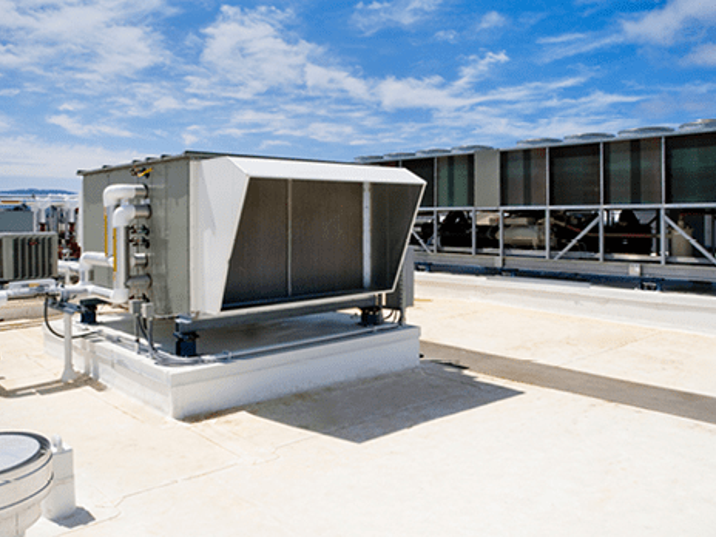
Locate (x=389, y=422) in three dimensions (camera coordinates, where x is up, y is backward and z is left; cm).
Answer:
(-140, -588, -29)

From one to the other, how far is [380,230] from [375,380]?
1896 millimetres

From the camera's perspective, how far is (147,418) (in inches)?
235

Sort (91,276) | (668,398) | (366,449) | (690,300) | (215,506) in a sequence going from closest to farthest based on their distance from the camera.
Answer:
1. (215,506)
2. (366,449)
3. (668,398)
4. (91,276)
5. (690,300)

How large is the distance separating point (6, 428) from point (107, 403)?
95cm

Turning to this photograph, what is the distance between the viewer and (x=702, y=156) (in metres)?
11.2

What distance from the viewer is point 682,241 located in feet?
39.7

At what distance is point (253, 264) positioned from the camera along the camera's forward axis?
713 cm

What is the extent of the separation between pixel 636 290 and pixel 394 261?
6.07m

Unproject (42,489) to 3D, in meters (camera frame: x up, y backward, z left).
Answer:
(-0.96, -2.82, 1.37)

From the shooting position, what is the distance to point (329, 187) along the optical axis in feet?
25.1

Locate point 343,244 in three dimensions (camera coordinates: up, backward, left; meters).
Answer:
(0.29, -7.84, 0.18)

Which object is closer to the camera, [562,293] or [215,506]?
[215,506]

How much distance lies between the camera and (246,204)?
7017 millimetres

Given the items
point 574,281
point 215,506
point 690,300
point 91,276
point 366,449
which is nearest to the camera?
point 215,506

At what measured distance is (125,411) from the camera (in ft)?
20.4

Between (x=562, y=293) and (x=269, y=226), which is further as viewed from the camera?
(x=562, y=293)

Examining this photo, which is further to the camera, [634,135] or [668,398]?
[634,135]

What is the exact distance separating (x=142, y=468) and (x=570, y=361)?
18.9 feet

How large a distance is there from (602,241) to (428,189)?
4737mm

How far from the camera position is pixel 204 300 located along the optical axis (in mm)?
6323

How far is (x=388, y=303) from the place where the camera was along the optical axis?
8.28 m

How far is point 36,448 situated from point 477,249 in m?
13.5
